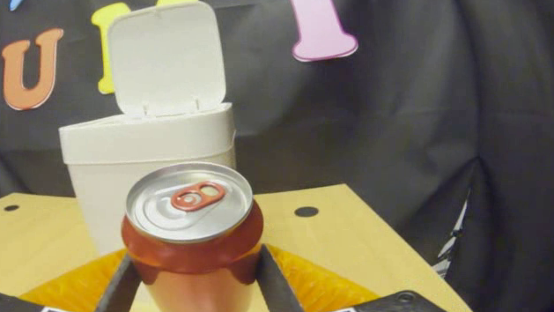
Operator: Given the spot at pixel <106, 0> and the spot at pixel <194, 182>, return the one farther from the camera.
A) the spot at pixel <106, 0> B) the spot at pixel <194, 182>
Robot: A
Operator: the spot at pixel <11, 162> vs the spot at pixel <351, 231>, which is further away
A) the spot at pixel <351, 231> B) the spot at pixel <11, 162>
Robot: B
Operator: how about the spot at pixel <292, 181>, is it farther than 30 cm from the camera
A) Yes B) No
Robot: A
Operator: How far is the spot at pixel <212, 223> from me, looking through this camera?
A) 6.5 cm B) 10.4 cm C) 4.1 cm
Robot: B
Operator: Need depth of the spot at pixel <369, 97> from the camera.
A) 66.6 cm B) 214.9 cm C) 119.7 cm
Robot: A
